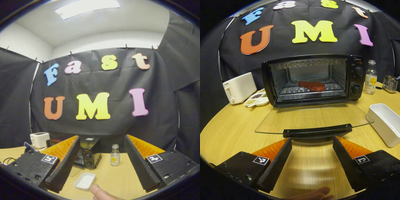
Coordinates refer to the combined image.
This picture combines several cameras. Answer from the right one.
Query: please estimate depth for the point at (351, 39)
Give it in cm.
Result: 43.3 centimetres.
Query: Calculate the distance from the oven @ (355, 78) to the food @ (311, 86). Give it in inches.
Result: 6.0 inches.
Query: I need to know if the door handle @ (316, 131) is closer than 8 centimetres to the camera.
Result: No.
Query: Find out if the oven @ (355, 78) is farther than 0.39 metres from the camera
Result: No.
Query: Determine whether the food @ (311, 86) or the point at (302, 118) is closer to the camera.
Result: The point at (302, 118).
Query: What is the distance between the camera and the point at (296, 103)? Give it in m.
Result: 0.295 metres.
